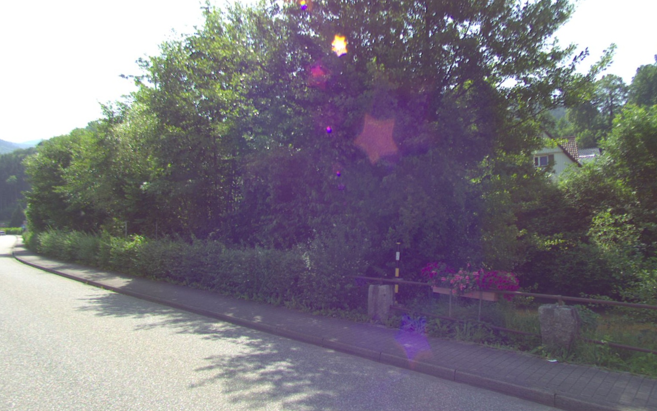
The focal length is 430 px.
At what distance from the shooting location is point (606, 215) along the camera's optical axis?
1691 cm

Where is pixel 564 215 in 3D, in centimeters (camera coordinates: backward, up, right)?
(-1791, -43, 1001)

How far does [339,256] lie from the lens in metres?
7.88

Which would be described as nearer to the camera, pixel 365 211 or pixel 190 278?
pixel 365 211

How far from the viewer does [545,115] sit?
911 centimetres

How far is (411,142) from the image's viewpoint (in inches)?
385

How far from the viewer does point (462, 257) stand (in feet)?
29.6

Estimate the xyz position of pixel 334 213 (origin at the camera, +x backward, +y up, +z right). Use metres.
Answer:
(-10.46, -0.18, 0.17)

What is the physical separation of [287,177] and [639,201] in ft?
50.8

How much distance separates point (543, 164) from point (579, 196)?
36.7ft

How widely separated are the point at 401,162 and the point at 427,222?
1.38 meters

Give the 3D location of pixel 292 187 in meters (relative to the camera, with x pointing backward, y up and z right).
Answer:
(-12.04, 0.49, -1.00)

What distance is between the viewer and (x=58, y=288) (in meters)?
11.8

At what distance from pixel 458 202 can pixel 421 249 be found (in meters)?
1.50

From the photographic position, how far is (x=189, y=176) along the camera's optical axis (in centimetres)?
1504

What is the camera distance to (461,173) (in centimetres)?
861

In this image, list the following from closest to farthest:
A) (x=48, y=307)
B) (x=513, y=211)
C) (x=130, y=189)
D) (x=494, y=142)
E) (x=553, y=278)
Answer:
1. (x=48, y=307)
2. (x=494, y=142)
3. (x=513, y=211)
4. (x=553, y=278)
5. (x=130, y=189)

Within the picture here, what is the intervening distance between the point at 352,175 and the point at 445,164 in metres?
1.95

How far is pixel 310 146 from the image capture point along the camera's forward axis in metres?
10.6

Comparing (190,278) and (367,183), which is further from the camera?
(190,278)

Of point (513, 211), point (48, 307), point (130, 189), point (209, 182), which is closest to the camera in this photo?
point (48, 307)

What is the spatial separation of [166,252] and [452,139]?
27.0ft

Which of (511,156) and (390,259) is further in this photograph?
(511,156)
